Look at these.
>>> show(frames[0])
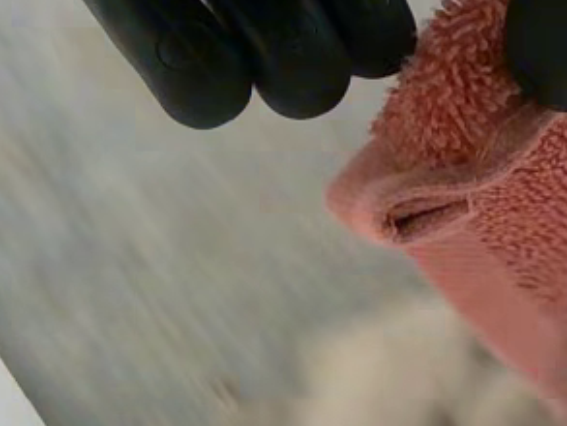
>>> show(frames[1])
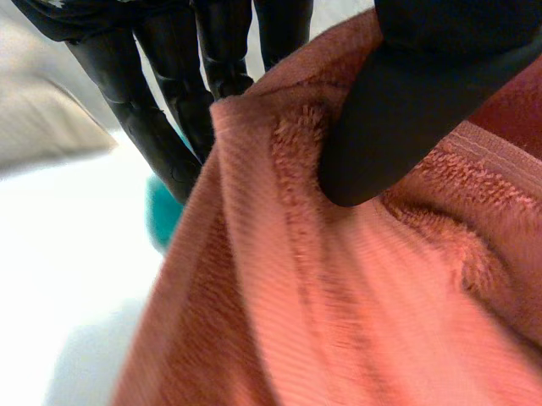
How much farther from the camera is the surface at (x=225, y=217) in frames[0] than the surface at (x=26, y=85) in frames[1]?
23.5 cm.
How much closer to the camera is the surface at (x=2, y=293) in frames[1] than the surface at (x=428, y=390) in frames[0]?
18.3 cm.
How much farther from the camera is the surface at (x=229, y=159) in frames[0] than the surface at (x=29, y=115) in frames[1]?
22.7 cm.
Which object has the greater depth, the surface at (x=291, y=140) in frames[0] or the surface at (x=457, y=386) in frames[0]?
The surface at (x=291, y=140) in frames[0].
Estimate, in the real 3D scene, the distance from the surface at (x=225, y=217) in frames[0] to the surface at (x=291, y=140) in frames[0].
7.7 cm.
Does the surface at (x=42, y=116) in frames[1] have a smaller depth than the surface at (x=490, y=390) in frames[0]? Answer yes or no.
Yes.
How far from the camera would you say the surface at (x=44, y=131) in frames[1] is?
38.0 cm.
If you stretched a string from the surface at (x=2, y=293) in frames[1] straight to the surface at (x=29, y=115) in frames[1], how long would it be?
20.9 cm.
